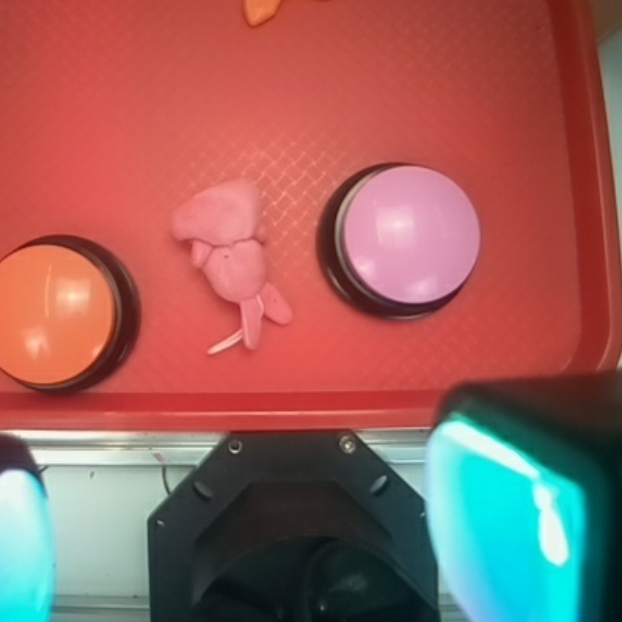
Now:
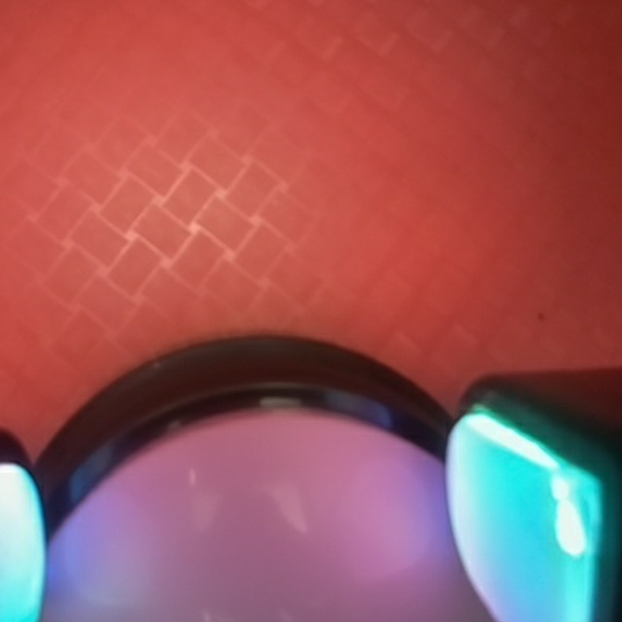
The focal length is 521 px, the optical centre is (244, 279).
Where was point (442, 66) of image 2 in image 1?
[465, 113]
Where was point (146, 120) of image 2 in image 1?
[370, 119]
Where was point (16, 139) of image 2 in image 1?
[330, 119]
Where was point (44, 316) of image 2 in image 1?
[332, 173]
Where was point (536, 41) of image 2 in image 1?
[499, 108]
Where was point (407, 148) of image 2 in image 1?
[451, 137]
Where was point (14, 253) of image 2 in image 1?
[326, 153]
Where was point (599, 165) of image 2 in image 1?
[519, 151]
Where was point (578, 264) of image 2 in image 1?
[508, 182]
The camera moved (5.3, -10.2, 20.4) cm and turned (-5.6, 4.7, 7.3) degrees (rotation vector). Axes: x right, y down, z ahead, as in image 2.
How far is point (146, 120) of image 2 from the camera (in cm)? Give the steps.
Match in image 1: (370, 119)
Lens distortion: small
With the camera's turn undone = (370, 119) rotated by (5.6, -4.7, -7.3) degrees = (304, 52)
Shift in x = 304 - 146 = 158 px
Pixels from centre = 304 - 244 = 60 px
Depth = (focal length * move right - pixels from centre * move ahead) / shift = (521 * 5.3 - 60 * 20.4) / 158 = (2761.3 - 1224) / 158 = 1537.3 / 158 = 9.7 cm
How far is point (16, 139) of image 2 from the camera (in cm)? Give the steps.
Match in image 1: (330, 119)
Lens distortion: small
With the camera's turn undone = (330, 119) rotated by (5.6, -4.7, -7.3) degrees = (264, 56)
Shift in x = 264 - 16 = 248 px
Pixels from centre = 264 - 244 = 20 px
Depth = (focal length * move right - pixels from centre * move ahead) / shift = (521 * 5.3 - 20 * 20.4) / 248 = (2761.3 - 408) / 248 = 2353.3 / 248 = 9.5 cm
